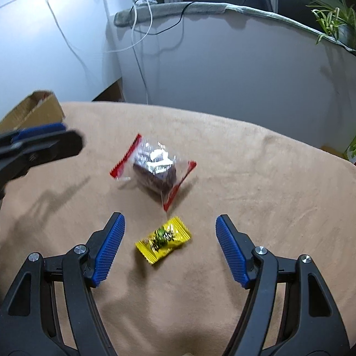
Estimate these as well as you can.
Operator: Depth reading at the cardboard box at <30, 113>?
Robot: 195 millimetres.
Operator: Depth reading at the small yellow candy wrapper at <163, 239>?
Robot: 140 millimetres.
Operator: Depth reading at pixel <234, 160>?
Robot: 193 millimetres.
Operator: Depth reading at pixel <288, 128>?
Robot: 560 millimetres.
